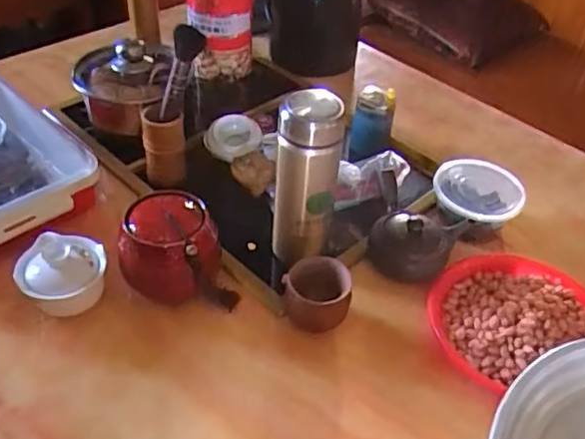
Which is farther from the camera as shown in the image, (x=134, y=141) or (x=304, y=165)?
(x=134, y=141)

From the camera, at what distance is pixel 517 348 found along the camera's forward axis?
59.1 cm

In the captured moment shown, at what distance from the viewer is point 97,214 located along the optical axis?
0.73m

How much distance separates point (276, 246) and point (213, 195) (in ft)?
0.59

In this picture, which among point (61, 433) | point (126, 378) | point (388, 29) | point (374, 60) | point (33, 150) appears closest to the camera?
point (61, 433)

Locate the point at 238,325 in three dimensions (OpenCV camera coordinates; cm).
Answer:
(-5.9, 11.5, 63.4)

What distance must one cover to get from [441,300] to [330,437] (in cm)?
20.3

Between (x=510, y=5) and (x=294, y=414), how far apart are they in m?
1.32

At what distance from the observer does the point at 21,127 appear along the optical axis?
0.77 m

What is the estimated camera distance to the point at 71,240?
0.62 meters

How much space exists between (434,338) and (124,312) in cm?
33.4

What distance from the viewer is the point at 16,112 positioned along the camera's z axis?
2.534 ft

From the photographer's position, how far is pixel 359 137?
833mm

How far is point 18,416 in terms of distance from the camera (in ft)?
1.75

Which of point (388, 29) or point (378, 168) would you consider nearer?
point (378, 168)

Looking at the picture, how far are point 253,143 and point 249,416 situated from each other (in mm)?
365

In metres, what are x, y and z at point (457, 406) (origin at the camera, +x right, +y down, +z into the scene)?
(0.160, 0.181, 0.559)

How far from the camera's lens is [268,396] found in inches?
22.78

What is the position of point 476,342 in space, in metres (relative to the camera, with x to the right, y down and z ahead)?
(0.191, 0.128, 0.603)

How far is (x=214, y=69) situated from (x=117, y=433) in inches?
21.75

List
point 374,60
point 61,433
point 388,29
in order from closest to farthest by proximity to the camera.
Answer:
1. point 61,433
2. point 374,60
3. point 388,29

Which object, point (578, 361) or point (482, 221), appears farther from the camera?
point (482, 221)

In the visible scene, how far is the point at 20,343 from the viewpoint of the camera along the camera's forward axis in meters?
0.60
